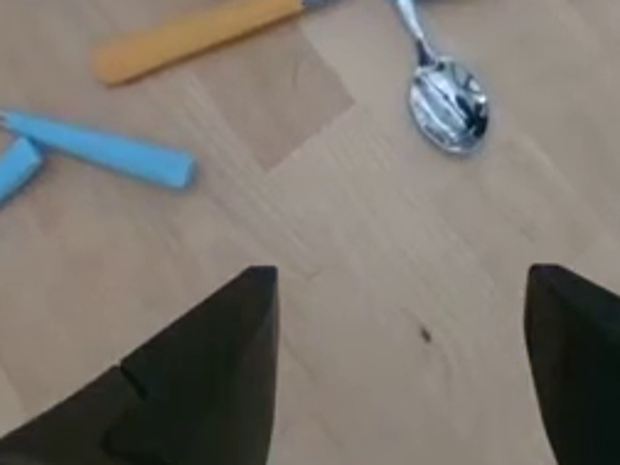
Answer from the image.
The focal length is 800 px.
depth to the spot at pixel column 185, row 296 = 330 mm.
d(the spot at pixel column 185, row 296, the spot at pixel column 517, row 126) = 151 mm.
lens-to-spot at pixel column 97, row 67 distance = 339 mm.
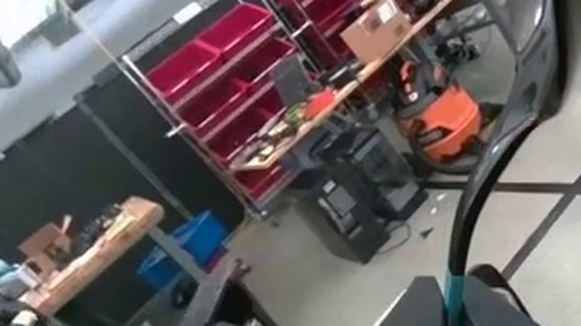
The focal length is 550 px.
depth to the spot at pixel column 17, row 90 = 4352 mm.
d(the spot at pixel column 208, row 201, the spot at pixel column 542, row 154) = 2607 mm.
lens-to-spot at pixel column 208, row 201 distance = 4372 mm.
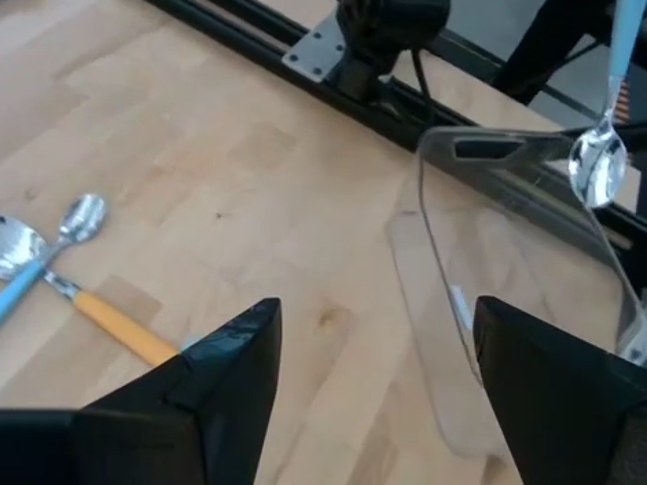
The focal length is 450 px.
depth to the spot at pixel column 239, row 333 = 84 mm.
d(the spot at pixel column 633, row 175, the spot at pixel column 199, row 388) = 658 mm.
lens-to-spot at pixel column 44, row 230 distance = 357 mm.
